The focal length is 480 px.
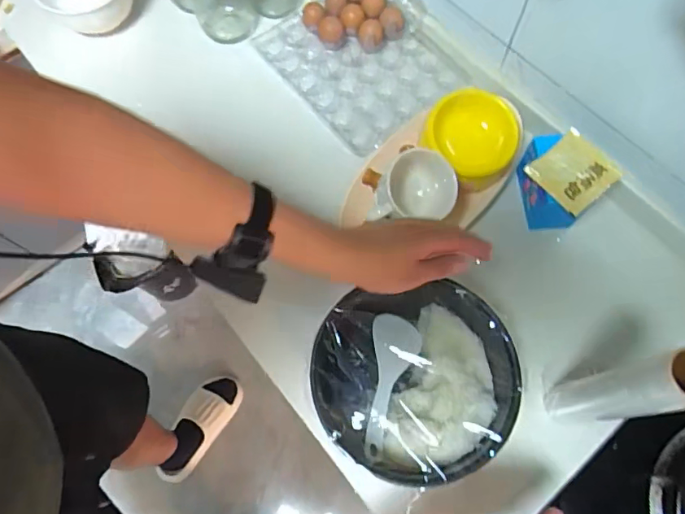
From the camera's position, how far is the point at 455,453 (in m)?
0.511

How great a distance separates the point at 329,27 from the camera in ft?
2.606

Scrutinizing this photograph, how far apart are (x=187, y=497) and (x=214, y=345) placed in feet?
1.304

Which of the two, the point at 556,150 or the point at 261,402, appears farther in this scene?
the point at 261,402

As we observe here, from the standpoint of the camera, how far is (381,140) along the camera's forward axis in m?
0.739

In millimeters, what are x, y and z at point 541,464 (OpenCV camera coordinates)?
(241, 252, 585)

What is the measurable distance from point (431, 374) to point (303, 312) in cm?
18.8

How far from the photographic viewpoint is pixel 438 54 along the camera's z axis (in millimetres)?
799

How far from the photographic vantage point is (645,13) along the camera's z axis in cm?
55.0

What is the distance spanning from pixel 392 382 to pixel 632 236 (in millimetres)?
434

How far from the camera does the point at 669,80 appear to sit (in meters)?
0.585

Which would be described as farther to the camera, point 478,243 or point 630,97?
point 630,97

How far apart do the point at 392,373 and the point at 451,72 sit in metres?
0.505

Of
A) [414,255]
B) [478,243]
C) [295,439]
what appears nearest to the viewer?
[414,255]

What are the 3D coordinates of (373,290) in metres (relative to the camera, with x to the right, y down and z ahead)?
(0.030, 0.033, 0.469)

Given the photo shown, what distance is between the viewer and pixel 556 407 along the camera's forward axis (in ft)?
1.970

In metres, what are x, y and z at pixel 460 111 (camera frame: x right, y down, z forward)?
(0.161, -0.198, 0.656)

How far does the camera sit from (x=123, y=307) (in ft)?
4.806

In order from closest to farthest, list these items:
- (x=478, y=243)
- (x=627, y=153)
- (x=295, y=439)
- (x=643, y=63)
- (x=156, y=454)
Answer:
(x=478, y=243) → (x=643, y=63) → (x=627, y=153) → (x=156, y=454) → (x=295, y=439)

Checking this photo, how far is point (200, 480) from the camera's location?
1.275m

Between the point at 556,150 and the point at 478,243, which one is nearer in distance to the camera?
the point at 478,243

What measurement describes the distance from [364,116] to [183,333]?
94.5cm

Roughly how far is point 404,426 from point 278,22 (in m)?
0.670
